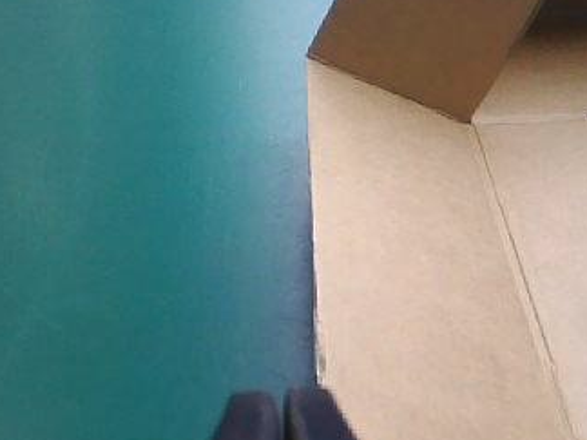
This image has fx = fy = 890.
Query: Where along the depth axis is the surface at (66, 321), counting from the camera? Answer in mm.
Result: 384 millimeters
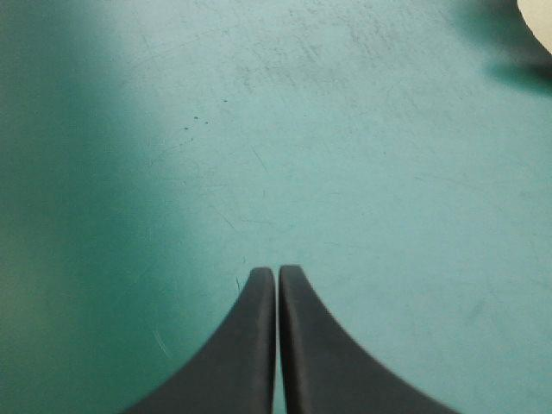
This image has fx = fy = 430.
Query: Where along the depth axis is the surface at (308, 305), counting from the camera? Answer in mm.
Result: 93 millimeters
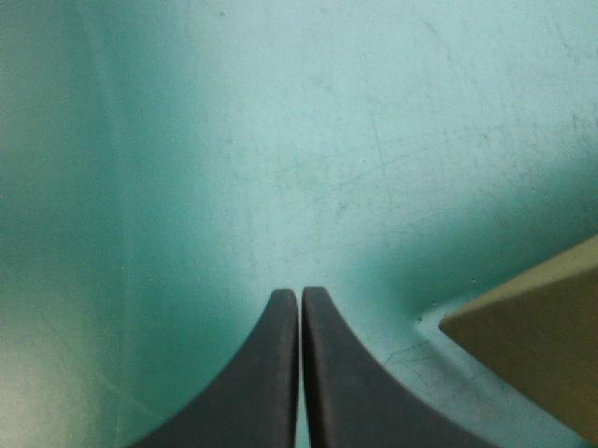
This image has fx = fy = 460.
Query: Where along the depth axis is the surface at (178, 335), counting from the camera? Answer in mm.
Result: 249 millimeters
